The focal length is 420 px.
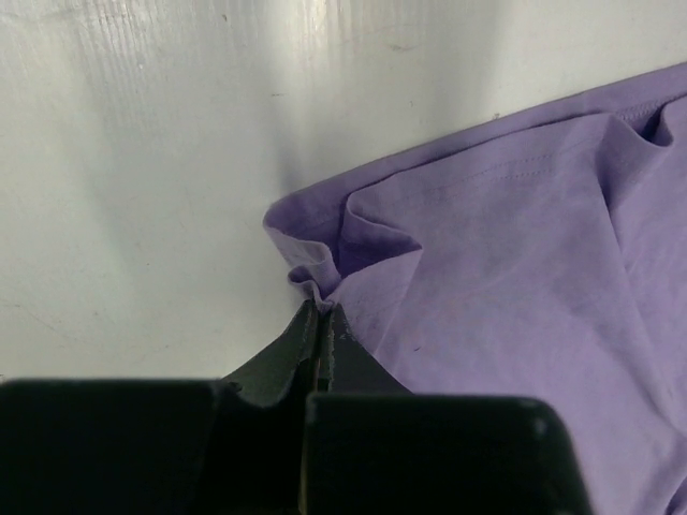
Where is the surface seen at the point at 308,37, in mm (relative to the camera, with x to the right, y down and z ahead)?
(-12, -81, 152)

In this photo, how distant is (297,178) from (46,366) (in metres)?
0.161

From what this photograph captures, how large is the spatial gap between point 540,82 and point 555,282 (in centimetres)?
11.3

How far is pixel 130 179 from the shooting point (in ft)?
0.551

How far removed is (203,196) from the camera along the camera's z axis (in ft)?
0.581

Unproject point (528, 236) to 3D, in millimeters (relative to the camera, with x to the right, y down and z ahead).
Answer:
(95, -12, 212)

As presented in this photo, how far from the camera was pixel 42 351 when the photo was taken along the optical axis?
0.673 feet

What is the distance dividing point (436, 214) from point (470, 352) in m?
0.105

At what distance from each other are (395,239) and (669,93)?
14.0cm

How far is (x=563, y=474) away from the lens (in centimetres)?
3.0

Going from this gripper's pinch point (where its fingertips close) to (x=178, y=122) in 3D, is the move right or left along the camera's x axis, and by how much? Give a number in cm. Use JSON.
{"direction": "left", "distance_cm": 5.6}

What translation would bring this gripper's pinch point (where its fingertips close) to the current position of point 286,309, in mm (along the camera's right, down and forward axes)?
(-23, 8, 69)

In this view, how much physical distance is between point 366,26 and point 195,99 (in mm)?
69

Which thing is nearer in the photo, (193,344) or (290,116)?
(290,116)

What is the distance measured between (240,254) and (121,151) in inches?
2.55

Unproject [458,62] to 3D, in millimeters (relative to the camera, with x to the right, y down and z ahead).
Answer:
(47, -79, 166)

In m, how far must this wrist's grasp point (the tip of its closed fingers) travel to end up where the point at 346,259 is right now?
0.058

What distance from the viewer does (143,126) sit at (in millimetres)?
158

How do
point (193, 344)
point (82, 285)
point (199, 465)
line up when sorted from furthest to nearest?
1. point (193, 344)
2. point (82, 285)
3. point (199, 465)

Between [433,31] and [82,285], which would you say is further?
[82,285]

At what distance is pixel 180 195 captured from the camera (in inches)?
6.91

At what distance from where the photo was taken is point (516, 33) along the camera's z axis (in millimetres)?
164

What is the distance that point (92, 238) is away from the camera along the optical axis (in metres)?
0.179

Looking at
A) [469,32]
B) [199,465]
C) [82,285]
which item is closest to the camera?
[199,465]

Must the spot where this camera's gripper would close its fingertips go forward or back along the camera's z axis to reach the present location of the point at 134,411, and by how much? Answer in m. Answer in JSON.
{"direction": "back", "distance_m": 0.117}

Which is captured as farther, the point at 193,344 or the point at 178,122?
the point at 193,344

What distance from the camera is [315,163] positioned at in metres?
0.178
